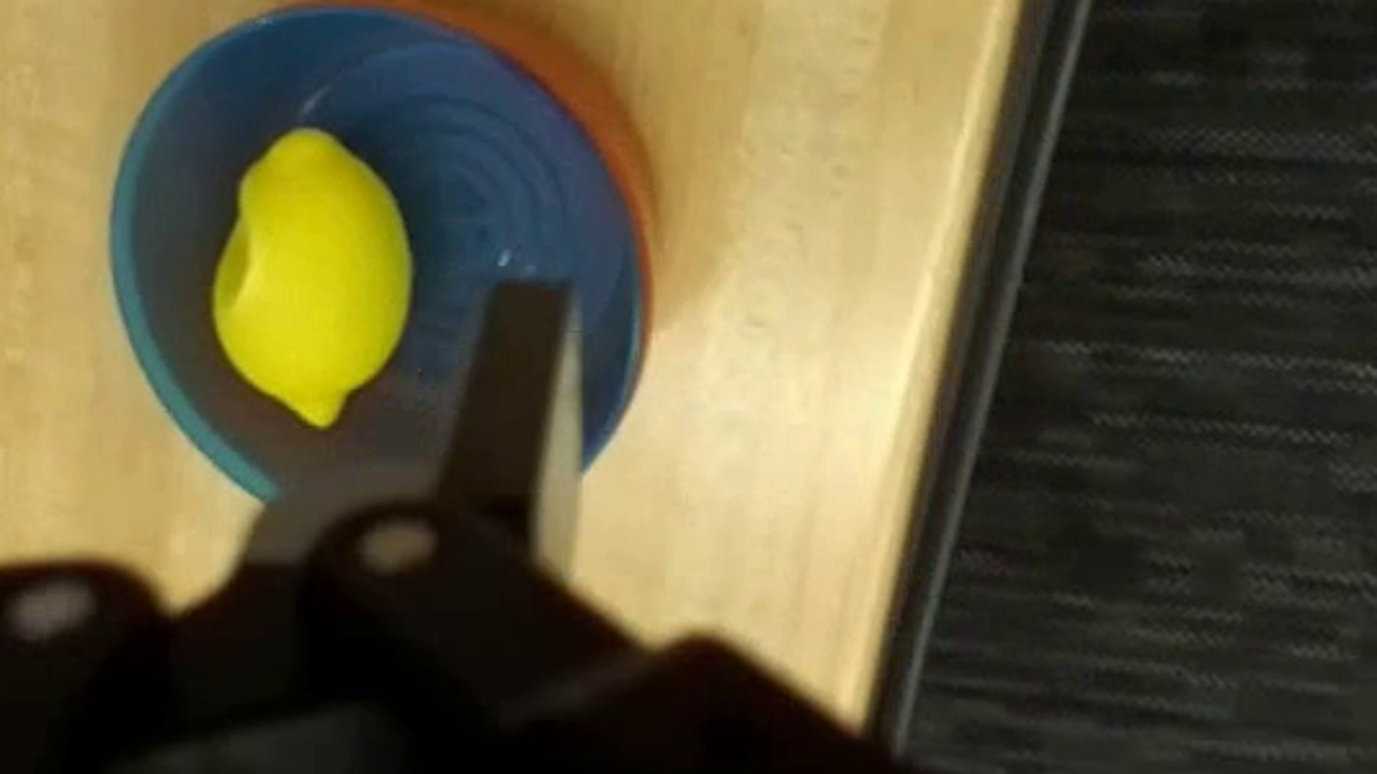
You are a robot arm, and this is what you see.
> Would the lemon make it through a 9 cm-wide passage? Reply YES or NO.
YES
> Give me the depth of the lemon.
39.0 cm
